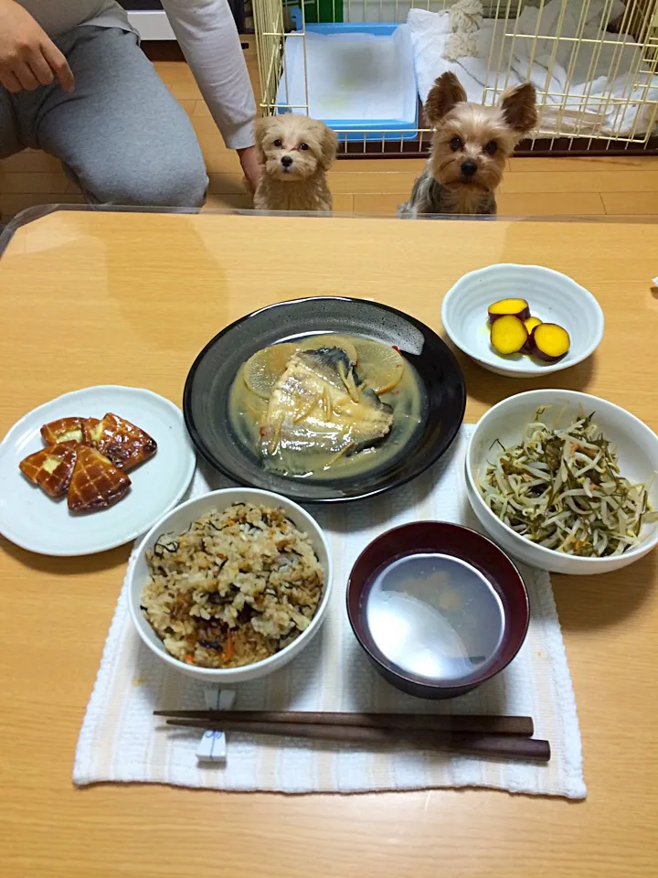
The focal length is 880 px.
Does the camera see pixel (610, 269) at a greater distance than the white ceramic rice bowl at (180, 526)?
yes
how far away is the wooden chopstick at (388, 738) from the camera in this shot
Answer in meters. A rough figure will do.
about 0.50 meters
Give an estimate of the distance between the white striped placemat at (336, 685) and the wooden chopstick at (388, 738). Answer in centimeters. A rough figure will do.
about 5 centimeters
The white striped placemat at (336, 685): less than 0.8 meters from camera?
yes
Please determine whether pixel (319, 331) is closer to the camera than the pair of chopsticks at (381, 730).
no
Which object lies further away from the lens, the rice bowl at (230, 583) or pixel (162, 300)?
pixel (162, 300)
